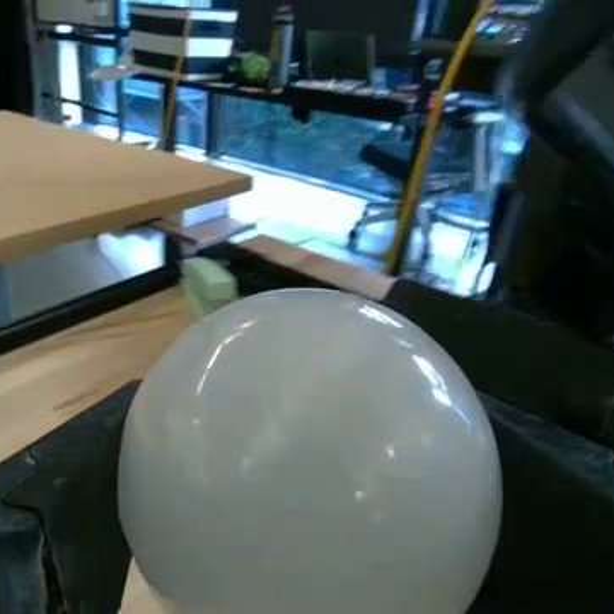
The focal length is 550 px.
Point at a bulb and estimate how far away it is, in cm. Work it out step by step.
Location: (311, 495)
Endpoints: (121, 451), (495, 451)
Size in pixels = 495 - 121 = 374 px
Real size ≈ 5.5 cm
Distance = focal length · real size / size in pixels = 550 · 5.5 / 374 = 8.1 cm
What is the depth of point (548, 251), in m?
0.170
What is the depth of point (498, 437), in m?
0.083
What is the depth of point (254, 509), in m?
0.074
